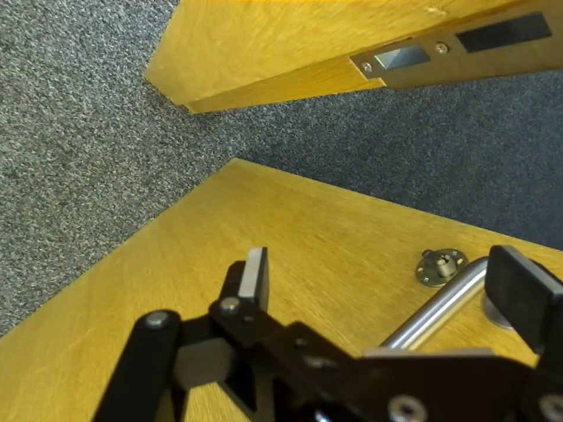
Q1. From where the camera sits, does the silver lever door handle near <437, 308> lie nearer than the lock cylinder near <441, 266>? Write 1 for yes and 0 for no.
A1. 1

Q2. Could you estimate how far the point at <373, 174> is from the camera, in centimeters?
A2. Approximately 141.2 cm.

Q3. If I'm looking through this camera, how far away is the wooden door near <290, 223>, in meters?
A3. Around 0.587 m.

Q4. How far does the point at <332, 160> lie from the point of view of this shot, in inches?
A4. 52.9 in, roughly.

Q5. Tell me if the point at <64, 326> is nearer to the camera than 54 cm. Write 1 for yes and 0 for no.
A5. 0

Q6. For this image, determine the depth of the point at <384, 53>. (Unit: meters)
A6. I'd estimate 0.268 m.

